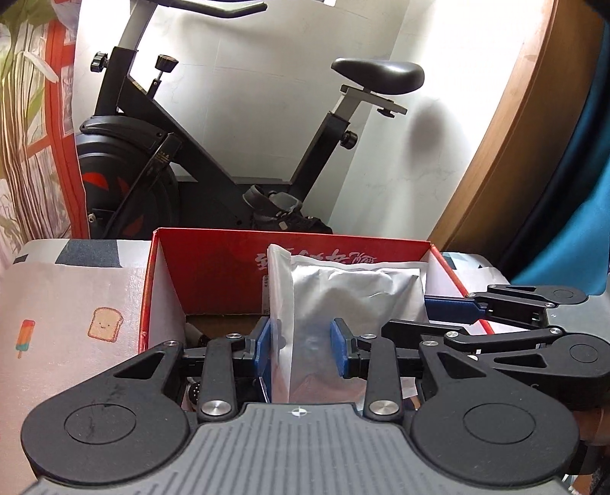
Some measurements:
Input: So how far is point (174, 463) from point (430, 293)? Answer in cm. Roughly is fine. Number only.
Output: 33
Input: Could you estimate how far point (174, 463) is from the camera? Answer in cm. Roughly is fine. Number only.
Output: 4
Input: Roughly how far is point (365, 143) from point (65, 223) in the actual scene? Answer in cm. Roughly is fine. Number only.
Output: 102
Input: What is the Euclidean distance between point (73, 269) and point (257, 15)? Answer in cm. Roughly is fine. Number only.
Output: 88
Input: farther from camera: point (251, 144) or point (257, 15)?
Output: point (251, 144)
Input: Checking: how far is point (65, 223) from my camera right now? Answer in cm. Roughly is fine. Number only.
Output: 43
